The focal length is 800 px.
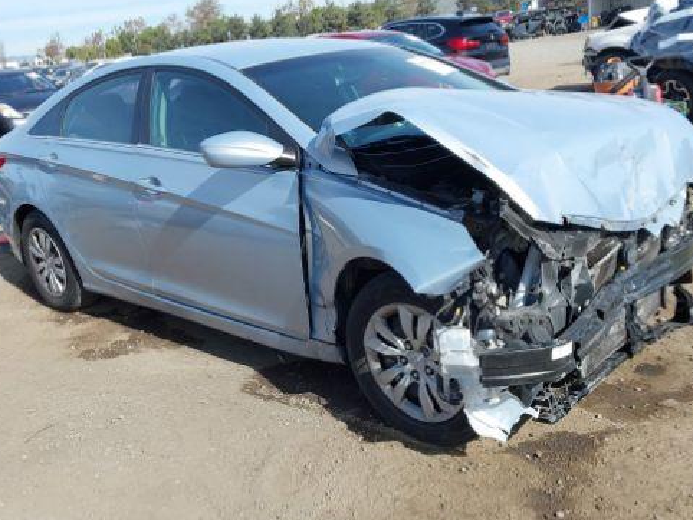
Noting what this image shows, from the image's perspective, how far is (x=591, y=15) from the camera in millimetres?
40382

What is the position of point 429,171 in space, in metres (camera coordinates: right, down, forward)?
(0.37, -0.40, 3.65)

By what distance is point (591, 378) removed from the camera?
3468 mm

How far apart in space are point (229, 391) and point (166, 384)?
1.40 ft

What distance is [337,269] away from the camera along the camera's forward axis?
12.0ft

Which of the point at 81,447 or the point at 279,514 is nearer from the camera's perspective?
the point at 279,514

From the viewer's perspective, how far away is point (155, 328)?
5.42 meters

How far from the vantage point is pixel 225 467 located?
143 inches

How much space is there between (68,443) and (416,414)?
69.4 inches

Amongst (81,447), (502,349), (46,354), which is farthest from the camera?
(46,354)

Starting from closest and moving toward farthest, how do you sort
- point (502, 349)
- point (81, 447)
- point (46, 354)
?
point (502, 349) → point (81, 447) → point (46, 354)

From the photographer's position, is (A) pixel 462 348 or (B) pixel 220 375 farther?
(B) pixel 220 375

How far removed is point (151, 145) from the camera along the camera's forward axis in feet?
15.2

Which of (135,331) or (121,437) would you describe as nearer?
(121,437)

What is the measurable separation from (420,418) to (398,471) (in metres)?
0.27

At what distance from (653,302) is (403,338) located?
1.33m

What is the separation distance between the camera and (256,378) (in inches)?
175

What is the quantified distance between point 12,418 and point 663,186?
11.5 ft

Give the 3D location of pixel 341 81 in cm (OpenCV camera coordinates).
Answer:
(-3, -97, 438)

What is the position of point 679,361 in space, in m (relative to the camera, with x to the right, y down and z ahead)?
(1.74, 0.53, 4.24)

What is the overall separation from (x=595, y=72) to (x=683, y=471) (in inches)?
451

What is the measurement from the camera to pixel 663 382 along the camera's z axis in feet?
13.2

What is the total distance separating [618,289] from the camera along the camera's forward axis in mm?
3526
